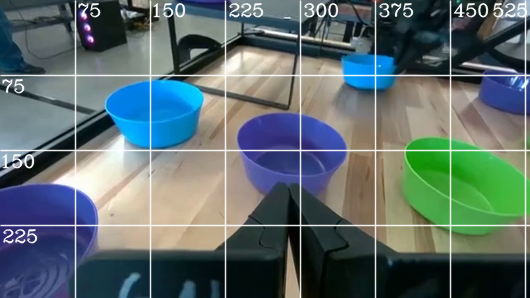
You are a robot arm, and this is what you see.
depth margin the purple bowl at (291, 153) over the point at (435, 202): 93 mm.
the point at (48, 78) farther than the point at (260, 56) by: 1457 mm.
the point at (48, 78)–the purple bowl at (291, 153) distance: 2524 mm.
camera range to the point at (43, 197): 216 mm.
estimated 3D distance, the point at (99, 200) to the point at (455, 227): 340 mm.
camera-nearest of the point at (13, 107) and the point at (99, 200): The point at (99, 200).
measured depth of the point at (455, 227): 249 mm.
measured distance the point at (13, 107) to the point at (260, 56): 2010 mm.
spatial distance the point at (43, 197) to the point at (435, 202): 337 mm.
